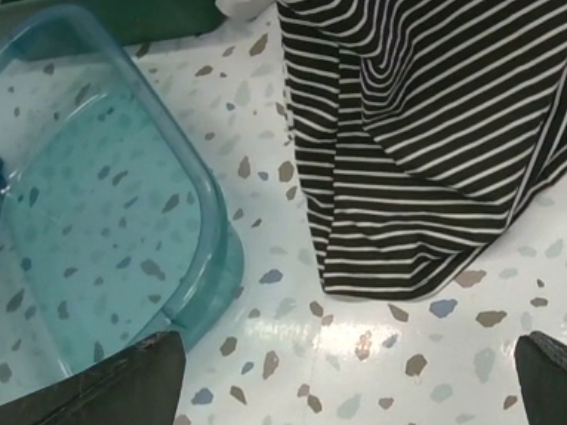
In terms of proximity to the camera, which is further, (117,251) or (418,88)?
(117,251)

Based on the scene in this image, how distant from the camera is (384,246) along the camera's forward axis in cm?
39.1

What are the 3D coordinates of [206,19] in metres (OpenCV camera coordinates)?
(-0.070, -0.177, 0.575)

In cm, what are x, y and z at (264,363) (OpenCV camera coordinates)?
(-1.4, 11.0, 41.9)

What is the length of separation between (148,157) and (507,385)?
375 mm

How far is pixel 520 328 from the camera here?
344 mm

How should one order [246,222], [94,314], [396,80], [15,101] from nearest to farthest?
[396,80], [246,222], [94,314], [15,101]

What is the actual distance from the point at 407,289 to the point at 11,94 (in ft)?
1.504

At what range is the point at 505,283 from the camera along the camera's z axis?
36.0cm

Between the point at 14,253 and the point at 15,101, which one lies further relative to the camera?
the point at 15,101

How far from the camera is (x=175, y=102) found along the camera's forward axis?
572mm

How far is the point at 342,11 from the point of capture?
0.285 metres

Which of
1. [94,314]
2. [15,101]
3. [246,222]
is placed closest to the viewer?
[246,222]

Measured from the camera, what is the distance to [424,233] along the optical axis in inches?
14.82

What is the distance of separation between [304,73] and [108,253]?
0.253 m

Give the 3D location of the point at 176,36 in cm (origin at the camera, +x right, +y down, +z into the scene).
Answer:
(-10.1, -16.9, 60.2)

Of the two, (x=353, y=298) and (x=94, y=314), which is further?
(x=94, y=314)

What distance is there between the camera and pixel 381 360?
378 mm

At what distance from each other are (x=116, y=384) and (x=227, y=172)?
0.404 m

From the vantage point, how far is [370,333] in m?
0.389

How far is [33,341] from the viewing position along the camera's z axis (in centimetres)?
53.6

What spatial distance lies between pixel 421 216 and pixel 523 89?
10.0cm

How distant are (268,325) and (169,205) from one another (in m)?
0.156
